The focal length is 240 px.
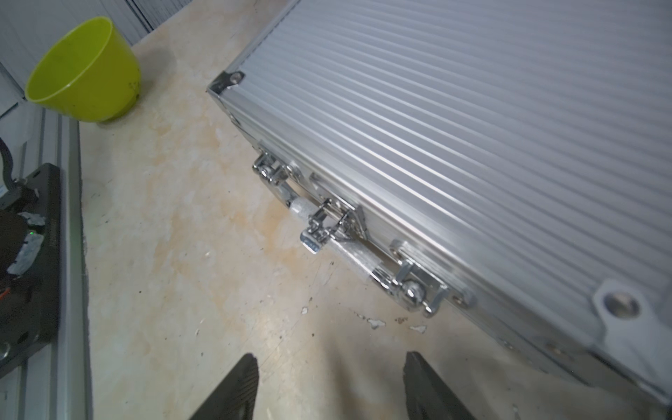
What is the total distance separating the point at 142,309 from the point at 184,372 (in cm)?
6.2

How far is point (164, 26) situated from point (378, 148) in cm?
43.0

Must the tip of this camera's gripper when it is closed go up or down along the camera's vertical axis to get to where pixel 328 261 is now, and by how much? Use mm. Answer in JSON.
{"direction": "up", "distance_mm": 28}

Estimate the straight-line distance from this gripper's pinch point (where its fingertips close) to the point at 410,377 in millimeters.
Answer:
30

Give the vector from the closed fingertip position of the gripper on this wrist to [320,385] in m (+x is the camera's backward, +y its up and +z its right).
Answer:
(-0.030, -0.030, -0.007)

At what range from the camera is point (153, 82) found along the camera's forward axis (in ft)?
0.95

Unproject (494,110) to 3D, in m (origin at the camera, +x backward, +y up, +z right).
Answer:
(-0.081, 0.037, 0.056)

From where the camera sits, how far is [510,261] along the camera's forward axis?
6.5 cm

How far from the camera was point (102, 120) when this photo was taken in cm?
26.9

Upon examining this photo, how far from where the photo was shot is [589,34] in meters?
0.08

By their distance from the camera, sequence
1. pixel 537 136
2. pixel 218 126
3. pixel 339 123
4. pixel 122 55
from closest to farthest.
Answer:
1. pixel 537 136
2. pixel 339 123
3. pixel 218 126
4. pixel 122 55

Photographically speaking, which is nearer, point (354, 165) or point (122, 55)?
point (354, 165)

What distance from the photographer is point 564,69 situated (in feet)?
0.26

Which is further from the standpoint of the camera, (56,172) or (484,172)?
(56,172)

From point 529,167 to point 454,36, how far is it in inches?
2.51

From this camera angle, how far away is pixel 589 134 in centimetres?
7.0

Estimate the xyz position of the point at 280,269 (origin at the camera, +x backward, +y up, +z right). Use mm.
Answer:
(-156, -29, -34)

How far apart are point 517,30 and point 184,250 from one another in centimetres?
22.8

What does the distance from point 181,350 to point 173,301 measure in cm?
3.4

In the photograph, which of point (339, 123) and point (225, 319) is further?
point (225, 319)

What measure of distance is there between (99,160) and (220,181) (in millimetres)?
177

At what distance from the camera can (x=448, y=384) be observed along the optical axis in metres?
0.11

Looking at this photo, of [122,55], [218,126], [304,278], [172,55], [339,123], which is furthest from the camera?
[172,55]

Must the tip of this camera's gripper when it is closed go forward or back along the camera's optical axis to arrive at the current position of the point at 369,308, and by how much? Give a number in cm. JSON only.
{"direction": "forward", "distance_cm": 3.6}

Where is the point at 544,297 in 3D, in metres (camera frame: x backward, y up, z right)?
(-0.060, -0.018, 0.054)

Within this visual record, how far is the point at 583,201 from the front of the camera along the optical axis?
64 mm

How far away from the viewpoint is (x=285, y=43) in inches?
5.17
